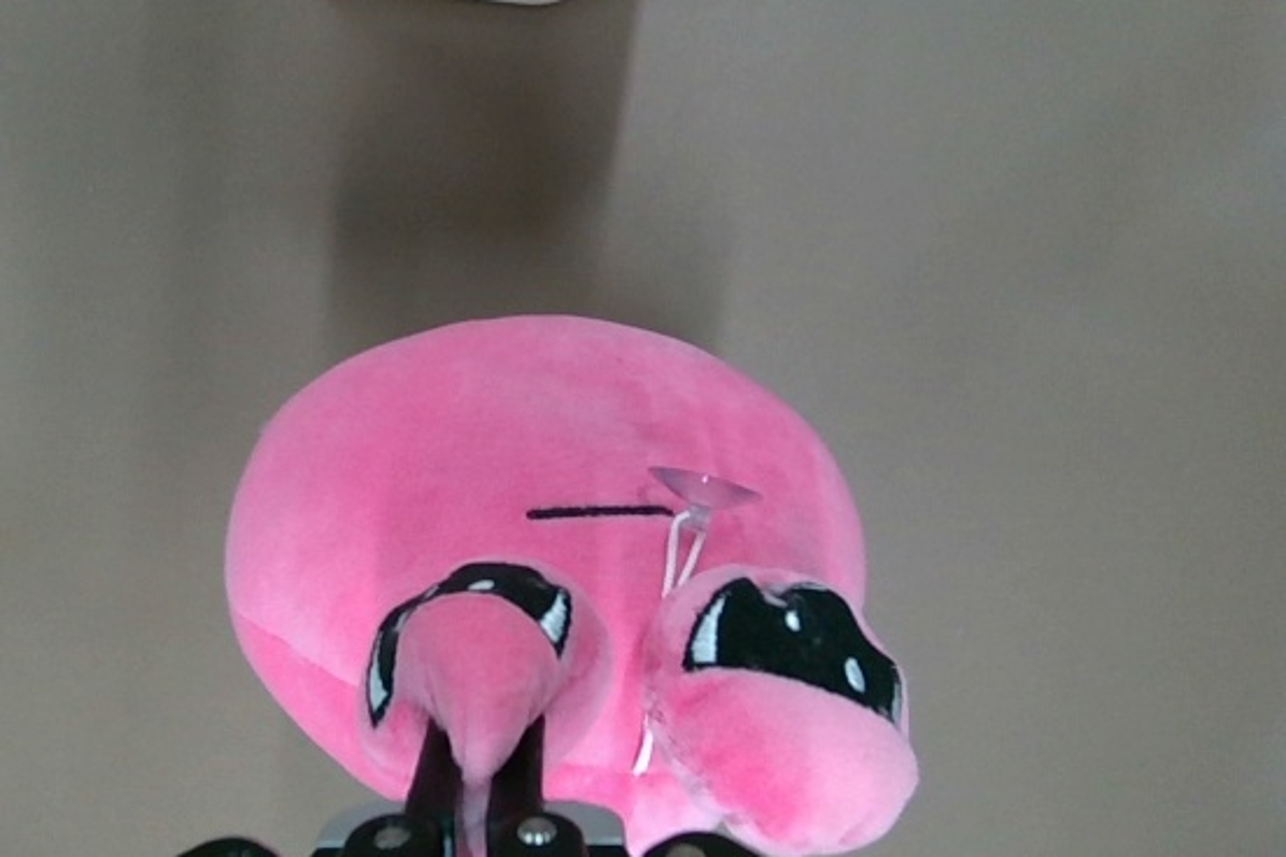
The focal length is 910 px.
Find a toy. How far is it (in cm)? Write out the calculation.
Pixel: (506, 522)
Edge pixels: (235, 505), (874, 637)
Size in pixels = √((874 - 235)² + (637 - 505)²) = 652 px
Actual size ≈ 16.6 cm
Distance = focal length × actual size / size in pixels = 910 × 16.6 / 652 = 23.2 cm
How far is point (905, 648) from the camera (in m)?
0.500
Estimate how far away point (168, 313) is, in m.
0.498
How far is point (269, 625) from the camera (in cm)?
23.1
